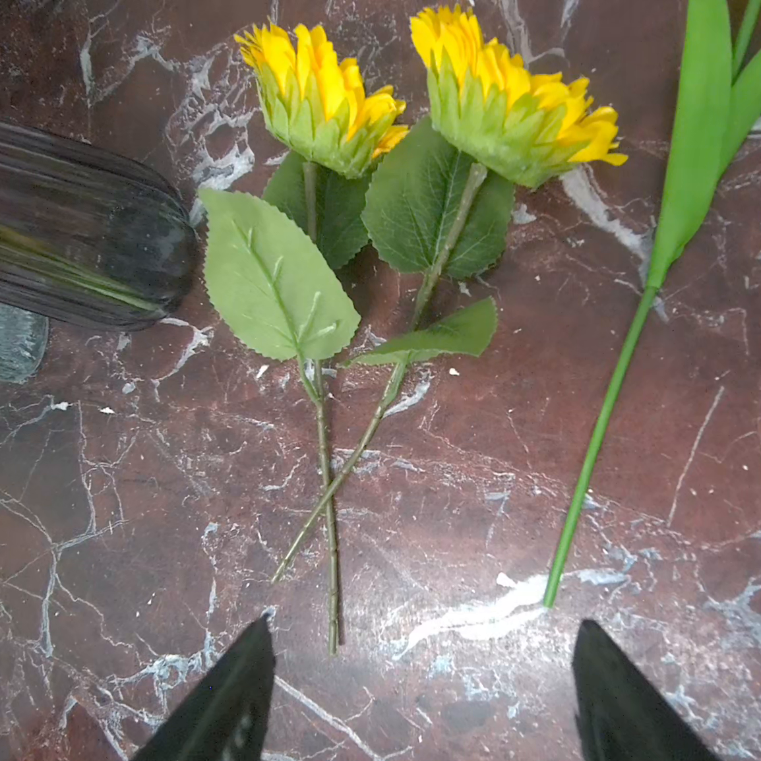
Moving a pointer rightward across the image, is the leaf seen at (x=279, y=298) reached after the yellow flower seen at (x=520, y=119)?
no
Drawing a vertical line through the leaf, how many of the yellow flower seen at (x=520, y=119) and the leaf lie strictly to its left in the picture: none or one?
none
